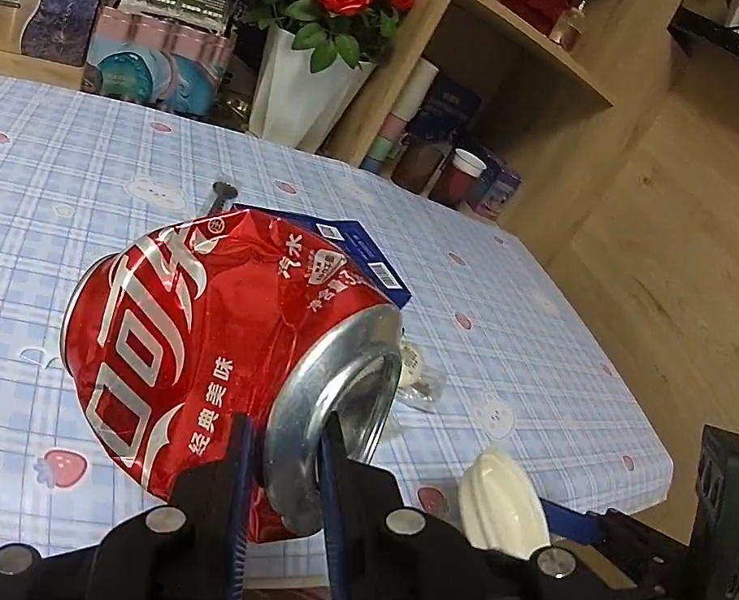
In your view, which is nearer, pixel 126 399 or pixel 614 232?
pixel 126 399

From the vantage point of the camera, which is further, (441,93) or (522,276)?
(441,93)

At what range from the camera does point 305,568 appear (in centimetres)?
27.6

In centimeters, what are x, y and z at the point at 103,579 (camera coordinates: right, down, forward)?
(-3.6, 4.0, 5.6)

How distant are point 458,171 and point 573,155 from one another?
25.4 cm

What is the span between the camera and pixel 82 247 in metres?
0.354

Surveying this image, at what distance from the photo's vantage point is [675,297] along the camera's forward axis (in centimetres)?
80.1

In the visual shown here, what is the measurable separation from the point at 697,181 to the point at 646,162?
0.428 ft

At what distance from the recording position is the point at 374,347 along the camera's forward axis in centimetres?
12.5

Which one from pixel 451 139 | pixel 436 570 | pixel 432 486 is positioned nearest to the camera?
pixel 436 570

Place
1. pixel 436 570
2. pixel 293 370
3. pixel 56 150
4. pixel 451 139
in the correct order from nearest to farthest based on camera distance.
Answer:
pixel 436 570, pixel 293 370, pixel 56 150, pixel 451 139

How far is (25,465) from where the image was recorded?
0.211m

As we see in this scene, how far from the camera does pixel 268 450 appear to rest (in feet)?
0.368

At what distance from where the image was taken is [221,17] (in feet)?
2.278

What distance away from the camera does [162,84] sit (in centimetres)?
60.7

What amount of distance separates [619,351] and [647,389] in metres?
0.099

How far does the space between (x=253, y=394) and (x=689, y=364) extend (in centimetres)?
87.6

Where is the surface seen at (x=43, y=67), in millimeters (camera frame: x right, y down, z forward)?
(-509, -382, 617)

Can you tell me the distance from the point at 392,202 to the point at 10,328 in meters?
0.592

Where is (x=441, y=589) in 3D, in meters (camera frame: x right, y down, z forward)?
(0.012, 0.041, 0.063)

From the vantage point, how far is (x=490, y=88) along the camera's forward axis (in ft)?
3.655

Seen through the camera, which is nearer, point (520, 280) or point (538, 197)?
point (520, 280)

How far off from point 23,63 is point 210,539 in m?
0.853
